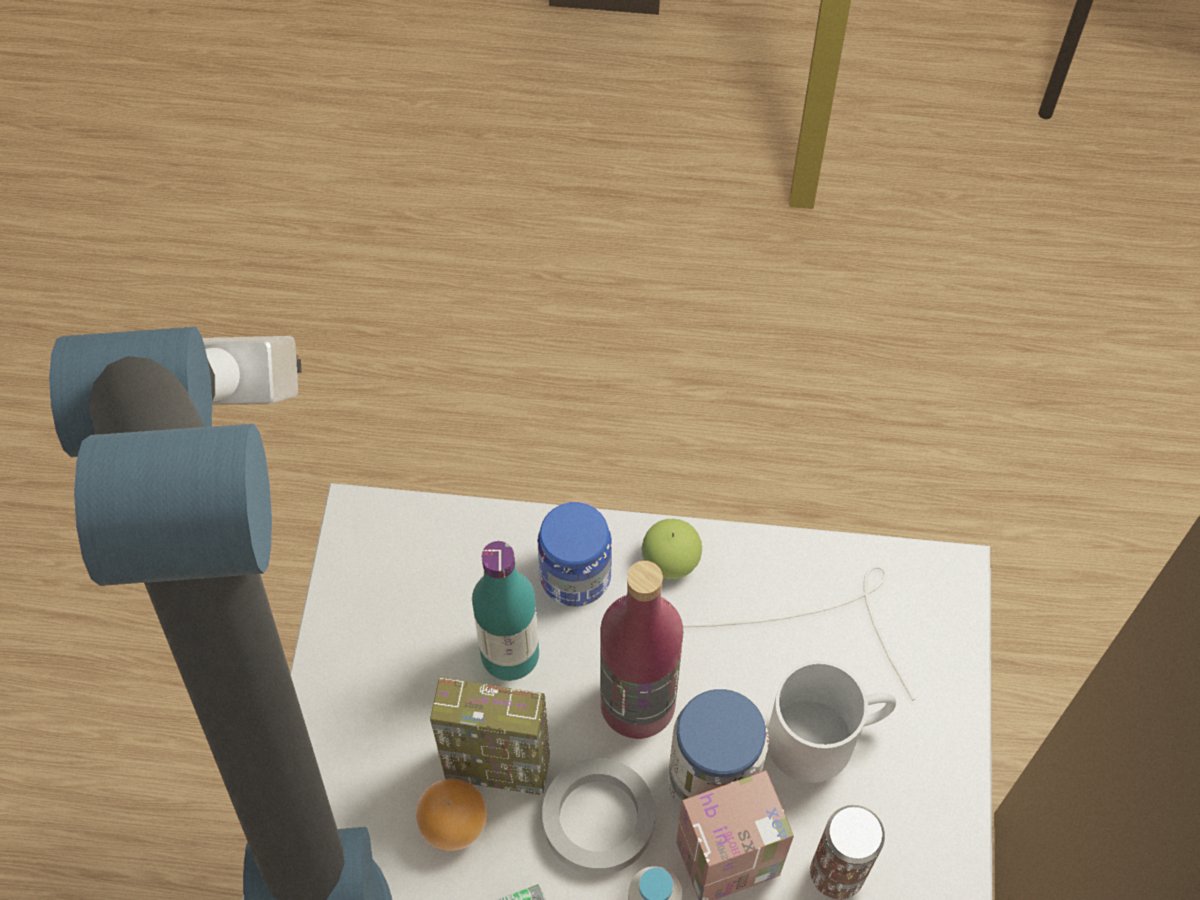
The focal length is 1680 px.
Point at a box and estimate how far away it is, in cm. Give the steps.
Pixel: (491, 735)
Opposite edges: (432, 727), (548, 745)
Span in pixels = sqrt((548 - 432)^2 + (745 - 727)^2) = 117 px
Actual span: about 11.0 cm
Depth = focal length * actual span / span in pixels = 1680 * 11.0 / 117 = 157.9 cm
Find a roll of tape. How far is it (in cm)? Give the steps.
Pixel: (598, 774)
Opposite edges: (598, 758), (598, 874)
Span in pixels = 874 - 758 = 116 px
Actual span: about 11.1 cm
Depth = focal length * actual span / span in pixels = 1680 * 11.1 / 116 = 160.8 cm
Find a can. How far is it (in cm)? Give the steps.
Pixel: (847, 851)
Opposite edges: (820, 839), (873, 865)
Span in pixels = sqrt((873 - 820)^2 + (865 - 839)^2) = 59 px
Actual span: about 5.1 cm
Depth = focal length * actual span / span in pixels = 1680 * 5.1 / 59 = 145.2 cm
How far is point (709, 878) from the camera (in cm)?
150.5
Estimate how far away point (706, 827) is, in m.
1.485
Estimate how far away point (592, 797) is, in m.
1.637
